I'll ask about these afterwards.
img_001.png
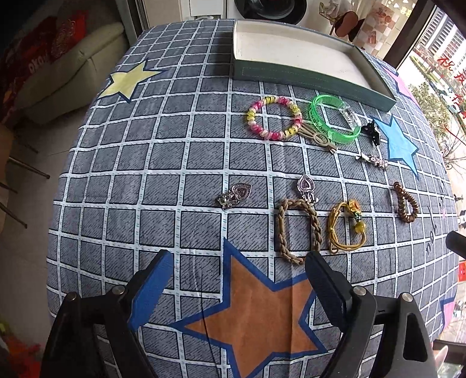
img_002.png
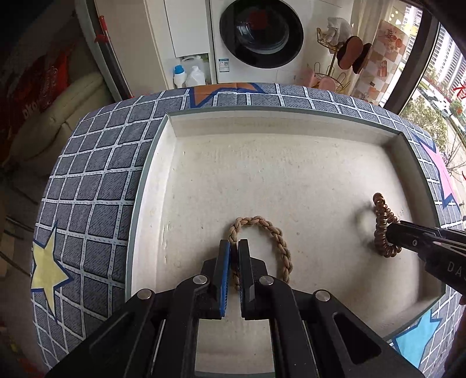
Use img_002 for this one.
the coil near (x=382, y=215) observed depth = 0.114 m
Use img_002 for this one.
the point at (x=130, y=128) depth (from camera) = 0.199 m
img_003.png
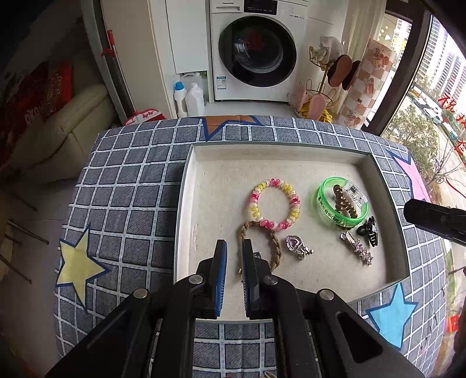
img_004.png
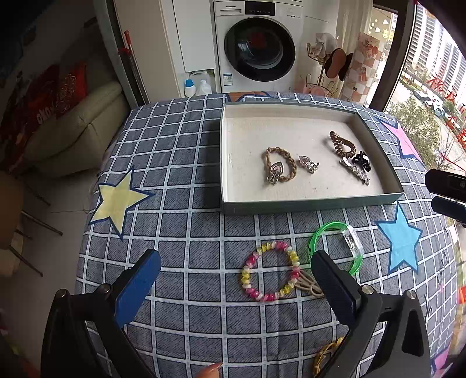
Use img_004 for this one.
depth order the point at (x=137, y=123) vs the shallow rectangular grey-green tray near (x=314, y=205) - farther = The point at (x=137, y=123)
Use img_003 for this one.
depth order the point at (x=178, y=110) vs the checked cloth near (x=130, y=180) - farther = The point at (x=178, y=110)
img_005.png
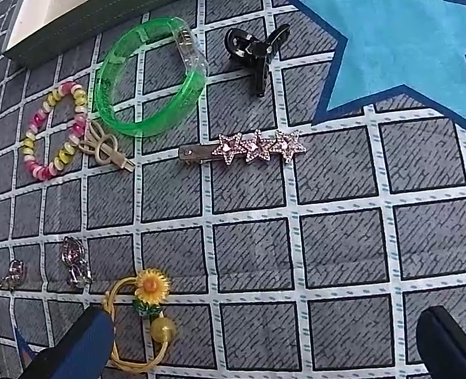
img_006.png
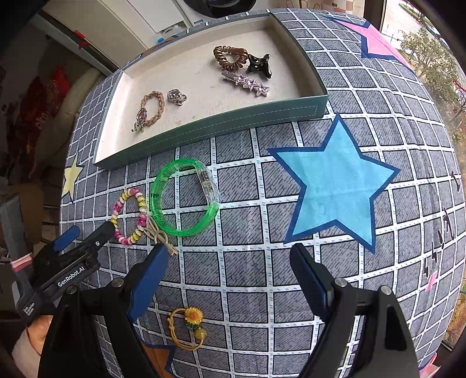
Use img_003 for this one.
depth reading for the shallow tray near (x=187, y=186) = 0.213 m
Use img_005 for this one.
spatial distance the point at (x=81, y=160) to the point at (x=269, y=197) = 0.131 m
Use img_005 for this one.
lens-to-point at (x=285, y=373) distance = 0.153 m
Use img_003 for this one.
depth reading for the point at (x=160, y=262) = 0.189 m
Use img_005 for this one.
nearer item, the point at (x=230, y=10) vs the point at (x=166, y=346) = The point at (x=166, y=346)
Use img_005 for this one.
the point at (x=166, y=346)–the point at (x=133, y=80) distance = 0.160 m
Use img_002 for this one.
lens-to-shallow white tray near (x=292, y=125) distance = 0.169 m
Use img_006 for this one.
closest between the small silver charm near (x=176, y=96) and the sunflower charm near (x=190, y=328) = The sunflower charm
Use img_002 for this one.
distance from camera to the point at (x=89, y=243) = 0.136 m
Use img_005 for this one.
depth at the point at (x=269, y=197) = 0.173 m
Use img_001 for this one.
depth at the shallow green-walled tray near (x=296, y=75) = 0.216 m
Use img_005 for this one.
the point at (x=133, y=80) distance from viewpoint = 0.220 m
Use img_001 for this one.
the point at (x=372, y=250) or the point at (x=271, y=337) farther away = The point at (x=372, y=250)
